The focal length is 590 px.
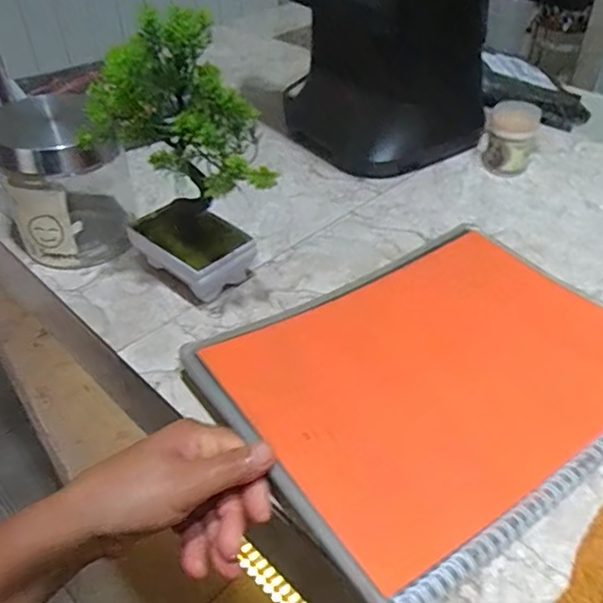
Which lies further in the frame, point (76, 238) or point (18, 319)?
point (18, 319)

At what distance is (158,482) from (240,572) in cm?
117.8

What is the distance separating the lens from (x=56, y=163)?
1.651ft

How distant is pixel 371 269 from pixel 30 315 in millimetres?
667

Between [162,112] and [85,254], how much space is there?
0.19 meters

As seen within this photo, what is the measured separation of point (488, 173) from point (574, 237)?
136 millimetres

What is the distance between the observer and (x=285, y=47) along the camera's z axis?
1.01 metres

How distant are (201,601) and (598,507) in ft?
3.97

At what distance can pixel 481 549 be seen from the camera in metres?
0.33

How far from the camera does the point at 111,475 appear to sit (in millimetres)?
331

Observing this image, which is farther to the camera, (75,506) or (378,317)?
(378,317)

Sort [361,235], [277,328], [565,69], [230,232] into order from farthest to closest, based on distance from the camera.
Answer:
[565,69]
[361,235]
[230,232]
[277,328]

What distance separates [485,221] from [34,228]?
16.96 inches

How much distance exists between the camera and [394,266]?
52.8 cm

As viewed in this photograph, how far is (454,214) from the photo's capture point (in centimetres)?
60.2

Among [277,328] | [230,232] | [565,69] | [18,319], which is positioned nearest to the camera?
[277,328]

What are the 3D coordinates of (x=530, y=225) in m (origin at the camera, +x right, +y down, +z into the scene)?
(0.226, -0.075, 0.582)

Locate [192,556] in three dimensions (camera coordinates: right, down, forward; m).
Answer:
(-0.066, 0.153, 0.354)

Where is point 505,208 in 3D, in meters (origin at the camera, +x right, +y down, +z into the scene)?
(0.211, -0.096, 0.608)

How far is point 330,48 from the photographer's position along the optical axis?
682mm

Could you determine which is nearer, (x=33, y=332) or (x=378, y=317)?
(x=378, y=317)

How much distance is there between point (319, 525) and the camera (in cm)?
33.6

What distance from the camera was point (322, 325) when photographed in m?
0.46
